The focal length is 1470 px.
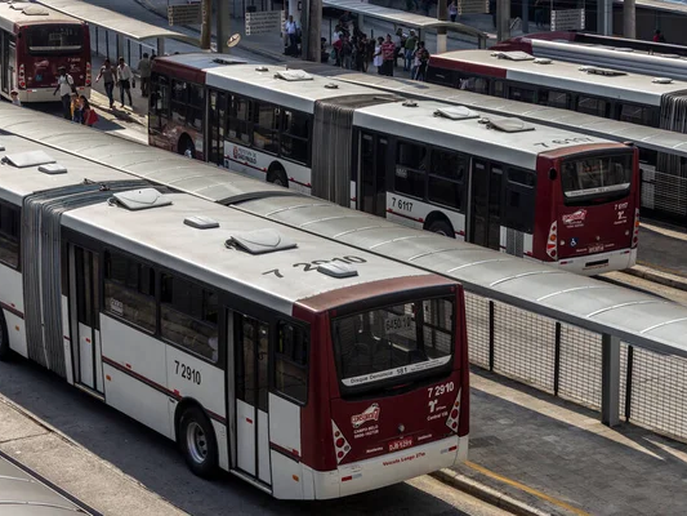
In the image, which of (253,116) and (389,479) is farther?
(253,116)

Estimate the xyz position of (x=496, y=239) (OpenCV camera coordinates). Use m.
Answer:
(2.74, -0.33, 26.20)

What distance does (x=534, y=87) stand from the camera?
3680 cm

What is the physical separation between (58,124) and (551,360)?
44.9ft

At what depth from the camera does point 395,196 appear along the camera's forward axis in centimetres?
2856

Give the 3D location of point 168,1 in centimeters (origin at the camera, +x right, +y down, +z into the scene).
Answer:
(-809, -1180, 6764)

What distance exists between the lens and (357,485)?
1534 centimetres

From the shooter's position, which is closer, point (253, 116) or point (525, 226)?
point (525, 226)

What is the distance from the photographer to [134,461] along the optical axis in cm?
1787

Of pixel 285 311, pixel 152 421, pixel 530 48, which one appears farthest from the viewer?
pixel 530 48

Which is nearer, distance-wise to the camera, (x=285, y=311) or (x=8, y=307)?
(x=285, y=311)

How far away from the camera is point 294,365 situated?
15150 millimetres

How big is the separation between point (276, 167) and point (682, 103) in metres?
9.30

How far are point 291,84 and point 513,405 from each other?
14.5 metres

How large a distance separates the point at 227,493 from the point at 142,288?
8.91ft

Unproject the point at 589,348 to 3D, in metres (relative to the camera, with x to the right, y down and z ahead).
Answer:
(3.19, 1.18, 18.98)

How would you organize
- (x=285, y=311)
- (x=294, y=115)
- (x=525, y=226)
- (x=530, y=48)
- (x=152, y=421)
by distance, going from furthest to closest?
(x=530, y=48) → (x=294, y=115) → (x=525, y=226) → (x=152, y=421) → (x=285, y=311)

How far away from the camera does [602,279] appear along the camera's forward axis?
90.5 ft

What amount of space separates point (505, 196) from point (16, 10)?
2358 centimetres

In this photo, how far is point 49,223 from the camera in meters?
19.4

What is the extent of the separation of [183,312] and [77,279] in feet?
8.46

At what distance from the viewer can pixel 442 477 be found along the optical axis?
55.9 ft

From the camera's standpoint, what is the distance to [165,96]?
35.9 metres
